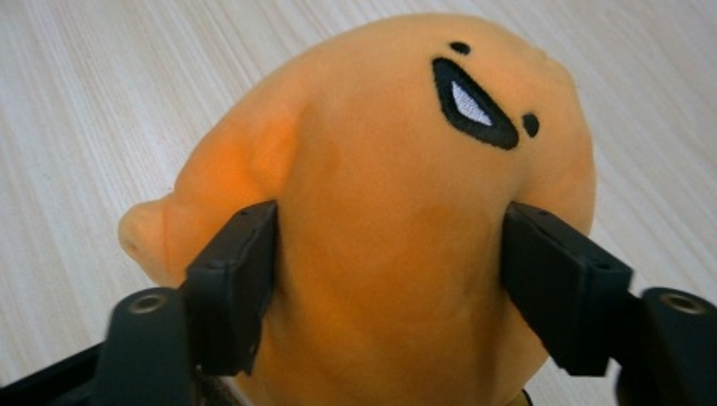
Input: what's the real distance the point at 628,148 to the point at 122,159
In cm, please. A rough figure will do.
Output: 26 cm.
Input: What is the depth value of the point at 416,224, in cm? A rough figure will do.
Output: 8 cm.
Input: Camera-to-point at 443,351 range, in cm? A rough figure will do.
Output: 8 cm.
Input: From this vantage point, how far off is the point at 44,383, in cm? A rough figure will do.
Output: 15 cm.
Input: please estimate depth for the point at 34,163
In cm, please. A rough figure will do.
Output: 18 cm.
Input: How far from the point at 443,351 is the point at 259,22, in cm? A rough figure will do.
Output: 20 cm.
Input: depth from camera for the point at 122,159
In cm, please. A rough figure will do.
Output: 18 cm.
